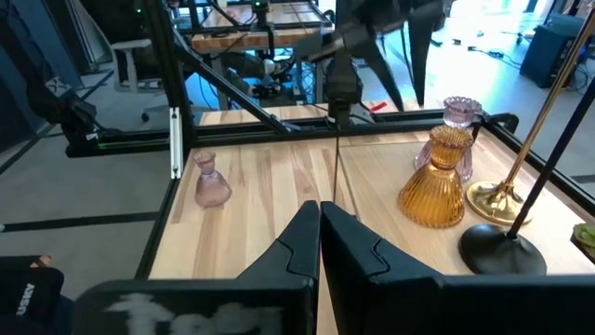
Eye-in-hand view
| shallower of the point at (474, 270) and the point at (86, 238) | the point at (474, 270) |
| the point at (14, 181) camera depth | 196 cm |
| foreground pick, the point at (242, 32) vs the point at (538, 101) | the point at (242, 32) |
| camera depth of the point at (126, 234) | 156 cm |
